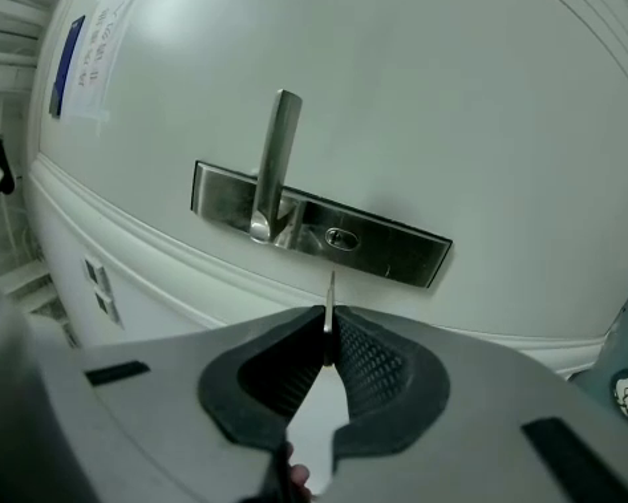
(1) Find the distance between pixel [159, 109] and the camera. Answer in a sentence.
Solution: The camera is 200mm from pixel [159, 109].
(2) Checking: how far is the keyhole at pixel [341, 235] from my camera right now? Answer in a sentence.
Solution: It's roughly 215mm from the lens.
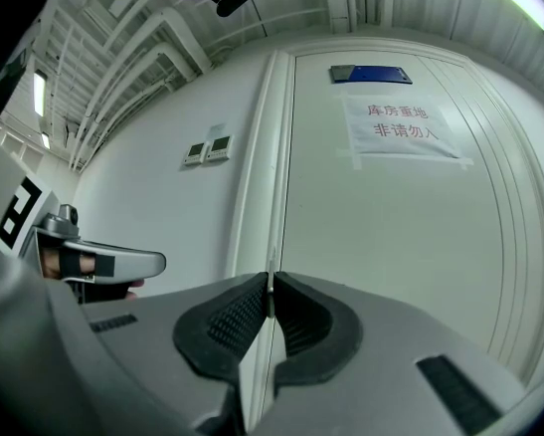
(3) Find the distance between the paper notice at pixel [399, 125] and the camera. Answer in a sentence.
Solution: The camera is 266mm from the paper notice at pixel [399, 125].
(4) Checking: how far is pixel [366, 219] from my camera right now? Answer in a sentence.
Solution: It's roughly 266mm from the lens.
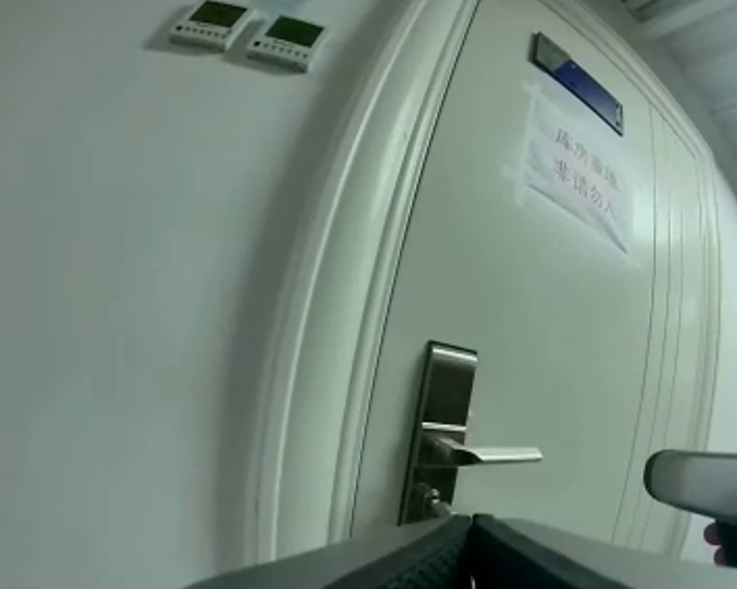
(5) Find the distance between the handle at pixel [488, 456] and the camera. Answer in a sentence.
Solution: The camera is 295mm from the handle at pixel [488, 456].
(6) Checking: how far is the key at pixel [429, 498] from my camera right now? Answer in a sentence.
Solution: It's roughly 325mm from the lens.
